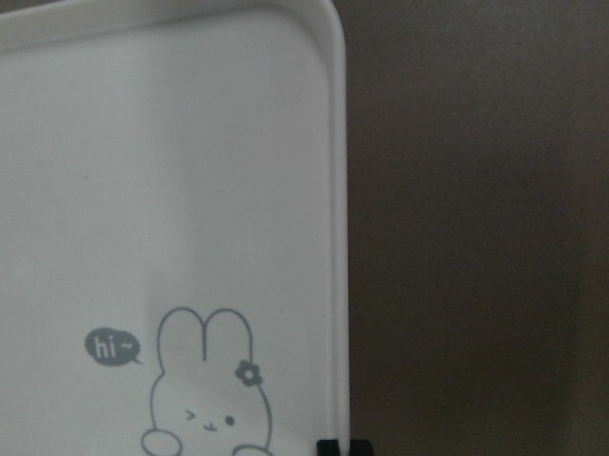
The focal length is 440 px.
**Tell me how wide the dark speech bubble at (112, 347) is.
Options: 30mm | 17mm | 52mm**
17mm

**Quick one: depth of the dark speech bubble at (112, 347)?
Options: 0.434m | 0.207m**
0.207m

